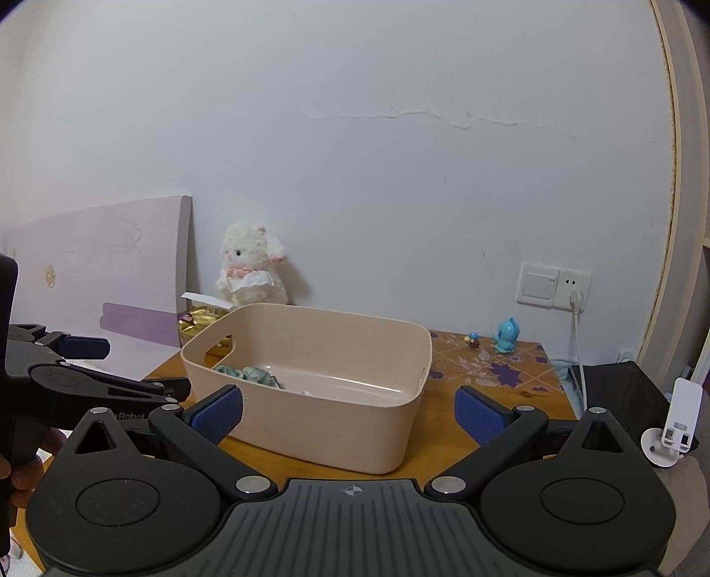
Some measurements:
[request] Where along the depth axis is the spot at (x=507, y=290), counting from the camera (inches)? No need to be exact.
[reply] 26in
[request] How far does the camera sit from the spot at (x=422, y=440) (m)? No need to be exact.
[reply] 0.41m
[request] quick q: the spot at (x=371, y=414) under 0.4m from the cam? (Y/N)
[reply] Y
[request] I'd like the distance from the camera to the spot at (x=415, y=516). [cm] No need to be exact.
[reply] 5cm
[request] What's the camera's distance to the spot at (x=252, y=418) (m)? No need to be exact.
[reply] 0.35m
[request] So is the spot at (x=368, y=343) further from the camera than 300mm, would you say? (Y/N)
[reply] Y
